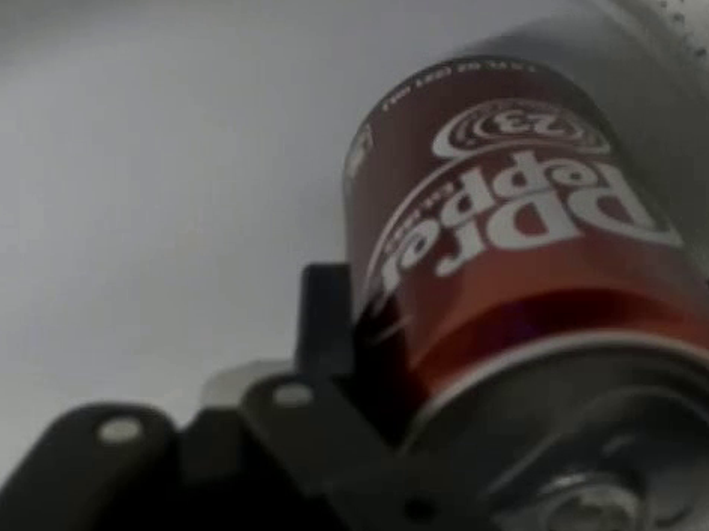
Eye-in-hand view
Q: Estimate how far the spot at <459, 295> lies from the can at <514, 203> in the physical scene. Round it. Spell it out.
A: two centimetres
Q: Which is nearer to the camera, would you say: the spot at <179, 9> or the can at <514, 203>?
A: the can at <514, 203>
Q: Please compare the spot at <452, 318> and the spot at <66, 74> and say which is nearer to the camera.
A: the spot at <452, 318>
